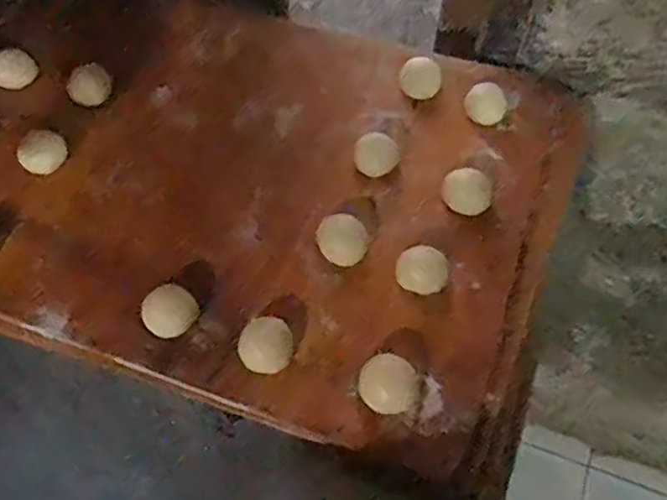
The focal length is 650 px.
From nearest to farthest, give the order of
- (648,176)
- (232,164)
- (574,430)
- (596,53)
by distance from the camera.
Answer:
(232,164), (596,53), (648,176), (574,430)

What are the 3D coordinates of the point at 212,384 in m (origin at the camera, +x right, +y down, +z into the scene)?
(-0.096, 0.107, 0.512)

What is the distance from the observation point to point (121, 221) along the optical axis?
597 millimetres

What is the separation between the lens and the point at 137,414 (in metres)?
0.529

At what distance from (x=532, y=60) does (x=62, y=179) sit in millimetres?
527

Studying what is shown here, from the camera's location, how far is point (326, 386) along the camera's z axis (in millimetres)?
513

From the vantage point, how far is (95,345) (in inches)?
21.04

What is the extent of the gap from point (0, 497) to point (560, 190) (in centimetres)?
75.1

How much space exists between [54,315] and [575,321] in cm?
92.0

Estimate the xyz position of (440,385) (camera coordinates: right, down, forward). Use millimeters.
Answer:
(85, 108, 518)

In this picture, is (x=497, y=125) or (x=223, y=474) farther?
(x=497, y=125)

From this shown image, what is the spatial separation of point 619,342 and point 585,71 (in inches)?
23.41

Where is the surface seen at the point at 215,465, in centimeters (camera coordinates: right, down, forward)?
(-9.4, 17.1, 51.3)

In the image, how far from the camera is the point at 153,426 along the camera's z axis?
0.527 m

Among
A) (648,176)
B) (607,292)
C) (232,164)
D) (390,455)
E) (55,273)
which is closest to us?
(390,455)

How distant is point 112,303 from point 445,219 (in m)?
0.308

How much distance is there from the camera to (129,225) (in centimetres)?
59.6

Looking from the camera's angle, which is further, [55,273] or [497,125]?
[497,125]

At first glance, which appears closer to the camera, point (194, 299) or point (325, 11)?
point (194, 299)

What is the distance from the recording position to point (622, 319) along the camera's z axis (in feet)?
3.595

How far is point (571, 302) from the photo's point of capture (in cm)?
113.9

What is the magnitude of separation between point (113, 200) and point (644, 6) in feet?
1.804

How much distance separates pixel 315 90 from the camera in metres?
0.686
